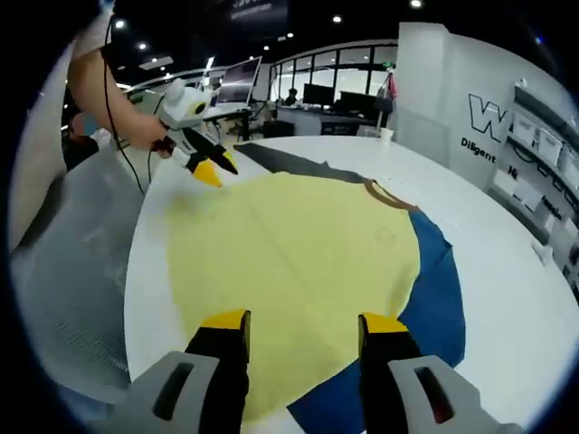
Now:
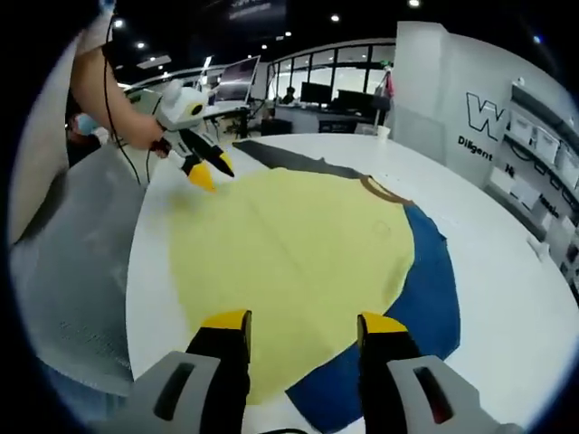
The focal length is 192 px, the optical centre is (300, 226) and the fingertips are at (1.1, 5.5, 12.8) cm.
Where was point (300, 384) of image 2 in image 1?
[303, 400]
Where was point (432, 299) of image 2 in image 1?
[438, 309]
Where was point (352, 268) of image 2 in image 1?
[356, 277]
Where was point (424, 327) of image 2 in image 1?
[429, 338]
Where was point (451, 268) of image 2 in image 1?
[457, 276]
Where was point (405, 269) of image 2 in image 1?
[411, 279]
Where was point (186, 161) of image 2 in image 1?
[191, 158]
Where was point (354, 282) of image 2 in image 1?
[358, 292]
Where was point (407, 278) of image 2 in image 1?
[413, 288]
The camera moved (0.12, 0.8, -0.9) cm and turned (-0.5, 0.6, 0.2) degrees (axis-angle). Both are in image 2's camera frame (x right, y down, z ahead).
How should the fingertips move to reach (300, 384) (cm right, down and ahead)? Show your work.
In image 1: (303, 400)
Lens distortion: too large to triangulate
Depth ≈ 11.6 cm
Right of the camera ≈ 0.1 cm
Down from the camera ≈ 12.8 cm
Offset = (right, down, depth) − fingertips = (0.1, 12.8, 11.6) − (1.1, 5.5, 12.8) = (-1.0, 7.3, -1.2) cm
Is that point where the fingertips would close? no
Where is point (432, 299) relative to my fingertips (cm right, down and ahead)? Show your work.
In image 1: (438, 309)
Lens distortion: too large to triangulate
Depth ≈ 17.9 cm
Right of the camera ≈ 16.0 cm
Down from the camera ≈ 8.8 cm
Offset = (right, down, depth) − fingertips = (16.0, 8.8, 17.9) − (1.1, 5.5, 12.8) = (14.9, 3.3, 5.1) cm
Is that point where the fingertips would close? no
